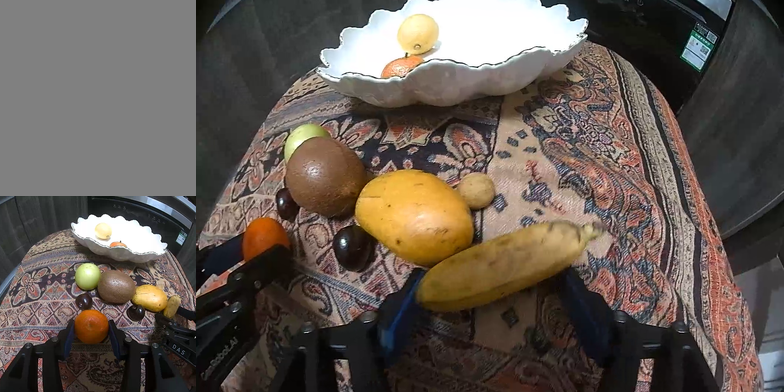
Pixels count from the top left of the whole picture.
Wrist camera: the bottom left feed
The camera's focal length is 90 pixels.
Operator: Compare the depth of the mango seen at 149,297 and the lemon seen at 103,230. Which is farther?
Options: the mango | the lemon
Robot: the lemon
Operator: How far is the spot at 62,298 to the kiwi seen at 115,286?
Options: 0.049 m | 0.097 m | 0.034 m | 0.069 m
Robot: 0.097 m
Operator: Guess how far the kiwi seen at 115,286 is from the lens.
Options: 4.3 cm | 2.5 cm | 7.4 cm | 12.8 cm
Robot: 12.8 cm
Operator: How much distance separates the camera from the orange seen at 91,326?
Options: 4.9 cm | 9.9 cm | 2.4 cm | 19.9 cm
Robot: 9.9 cm
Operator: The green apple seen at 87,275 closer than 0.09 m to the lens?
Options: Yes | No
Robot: No
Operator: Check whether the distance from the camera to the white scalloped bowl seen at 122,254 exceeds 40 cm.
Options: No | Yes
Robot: No
